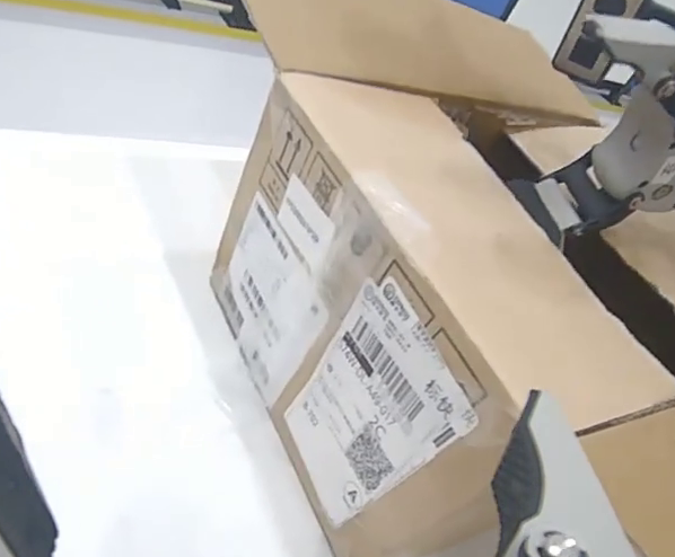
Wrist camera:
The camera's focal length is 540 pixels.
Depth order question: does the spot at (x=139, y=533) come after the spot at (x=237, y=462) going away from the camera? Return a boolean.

False

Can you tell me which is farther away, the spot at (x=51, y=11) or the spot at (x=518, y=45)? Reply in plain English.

I think the spot at (x=51, y=11).

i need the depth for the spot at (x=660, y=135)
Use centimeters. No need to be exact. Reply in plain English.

About 30 cm from the camera.

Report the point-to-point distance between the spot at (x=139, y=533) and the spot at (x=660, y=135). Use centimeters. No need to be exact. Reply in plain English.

Straight line: 33 cm.

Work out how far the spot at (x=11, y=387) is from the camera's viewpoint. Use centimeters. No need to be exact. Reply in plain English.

Depth: 28 cm.

